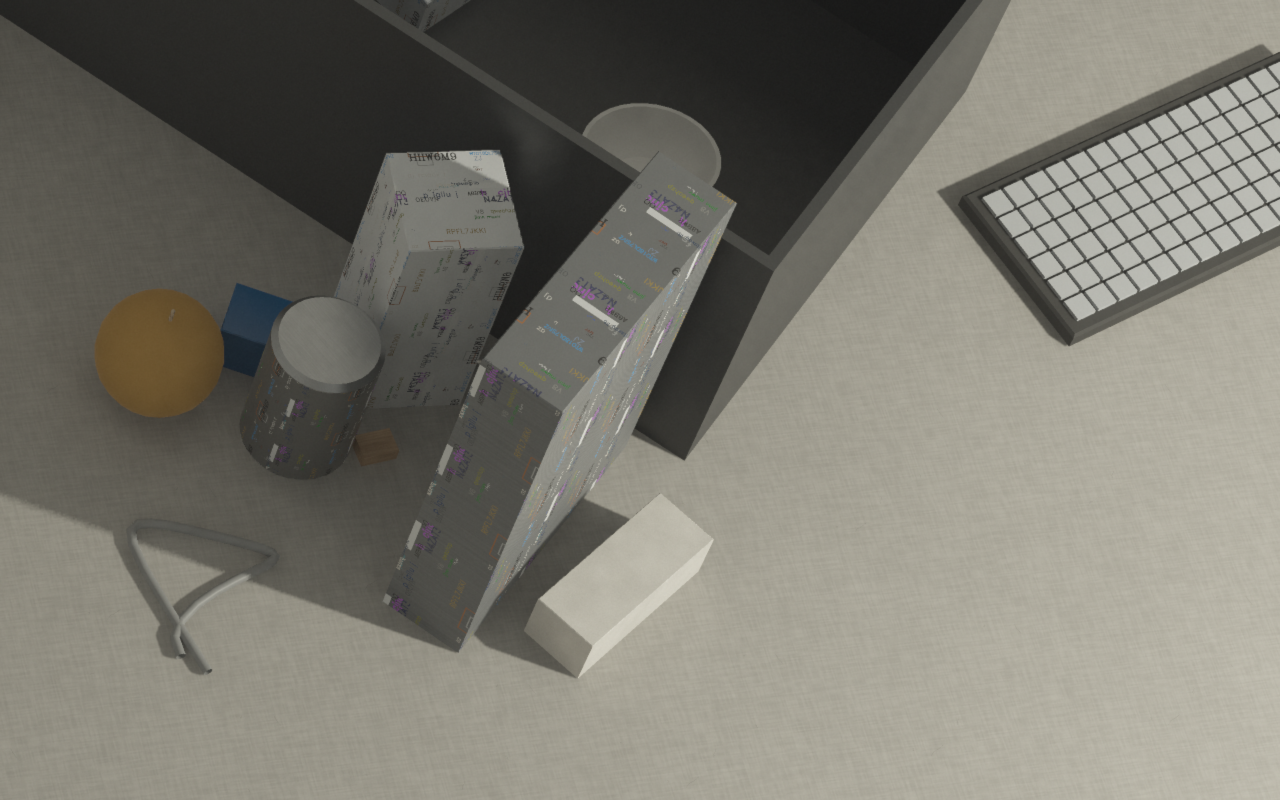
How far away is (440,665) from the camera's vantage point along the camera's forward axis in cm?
369.3

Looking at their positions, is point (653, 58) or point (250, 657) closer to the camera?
point (250, 657)

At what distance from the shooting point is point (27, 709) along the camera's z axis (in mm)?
3599

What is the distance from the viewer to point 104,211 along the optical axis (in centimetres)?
382.2

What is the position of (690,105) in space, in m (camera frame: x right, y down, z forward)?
(0.035, -0.202, 3.992)

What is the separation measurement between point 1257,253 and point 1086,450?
8.80 inches

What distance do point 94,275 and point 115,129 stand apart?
0.12 meters

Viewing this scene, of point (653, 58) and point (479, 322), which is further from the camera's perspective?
point (653, 58)

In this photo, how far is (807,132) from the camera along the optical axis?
13.140ft

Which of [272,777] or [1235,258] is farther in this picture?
[1235,258]

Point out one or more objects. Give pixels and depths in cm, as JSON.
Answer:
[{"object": "can", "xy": [312, 387], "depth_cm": 365.5}, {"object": "box", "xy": [557, 400], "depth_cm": 348.1}]

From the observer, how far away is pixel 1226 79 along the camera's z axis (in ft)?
13.49

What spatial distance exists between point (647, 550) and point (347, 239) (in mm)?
310

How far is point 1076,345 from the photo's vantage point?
13.008 ft

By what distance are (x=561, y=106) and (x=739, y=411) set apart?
0.26m

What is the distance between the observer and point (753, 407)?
386.7 centimetres

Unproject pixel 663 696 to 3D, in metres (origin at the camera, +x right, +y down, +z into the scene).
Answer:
(0.015, 0.189, 3.722)

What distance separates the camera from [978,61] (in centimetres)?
402.4
